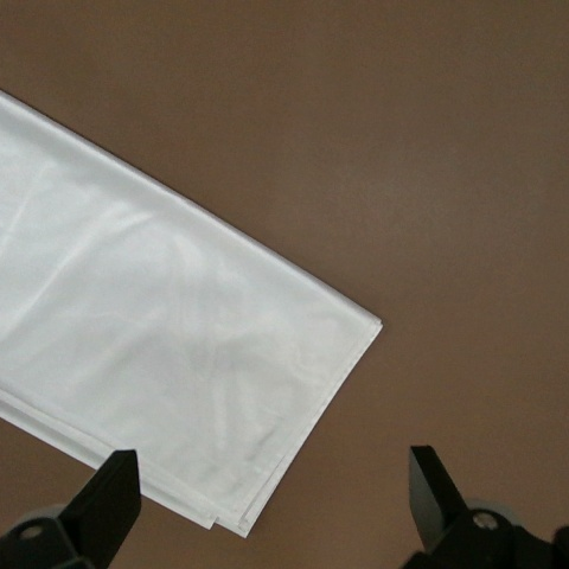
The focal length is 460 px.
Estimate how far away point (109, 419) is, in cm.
59.0
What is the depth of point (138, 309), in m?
0.577
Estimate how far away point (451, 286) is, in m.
0.578
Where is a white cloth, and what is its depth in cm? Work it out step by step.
Position in the image: (102, 320)
Opposite edges: (16, 425), (156, 182)
Apparent size = √((156 − 16)² + (425 − 182)²) = 280 px
Actual size ≈ 36.1 cm
Distance from the camera = focal length × actual size / apparent size = 460 × 36.1 / 280 = 59.3 cm
